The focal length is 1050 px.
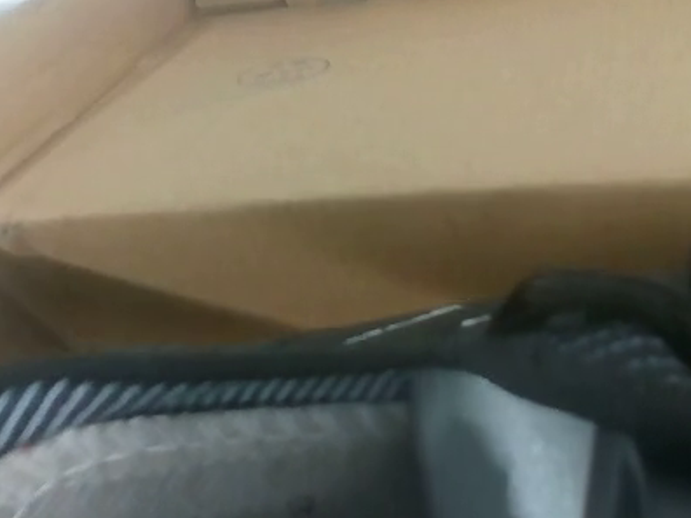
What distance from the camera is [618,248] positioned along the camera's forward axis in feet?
0.793

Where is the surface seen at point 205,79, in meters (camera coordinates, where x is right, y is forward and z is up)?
(-0.048, 0.353, 0.061)

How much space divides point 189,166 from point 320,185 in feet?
0.153

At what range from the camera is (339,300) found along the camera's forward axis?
27.6cm

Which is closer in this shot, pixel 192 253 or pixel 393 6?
pixel 192 253

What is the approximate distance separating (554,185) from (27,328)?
15.9 cm

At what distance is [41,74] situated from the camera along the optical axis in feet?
1.079

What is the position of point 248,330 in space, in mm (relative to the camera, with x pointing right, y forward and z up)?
(-27, 293, -20)

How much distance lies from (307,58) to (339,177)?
4.33 inches

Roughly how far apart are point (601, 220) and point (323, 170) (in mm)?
68

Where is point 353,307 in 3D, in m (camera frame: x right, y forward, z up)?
(0.002, 0.276, -0.013)

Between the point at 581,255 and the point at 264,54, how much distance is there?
0.542ft

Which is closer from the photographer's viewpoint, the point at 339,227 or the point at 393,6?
the point at 339,227

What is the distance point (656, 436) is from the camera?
101mm

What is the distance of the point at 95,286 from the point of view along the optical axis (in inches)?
11.34

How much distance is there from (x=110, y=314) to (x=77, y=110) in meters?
0.080

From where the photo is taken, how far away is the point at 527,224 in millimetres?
241

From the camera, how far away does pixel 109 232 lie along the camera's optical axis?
0.270m

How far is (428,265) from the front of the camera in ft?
0.845

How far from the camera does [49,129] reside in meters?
0.328
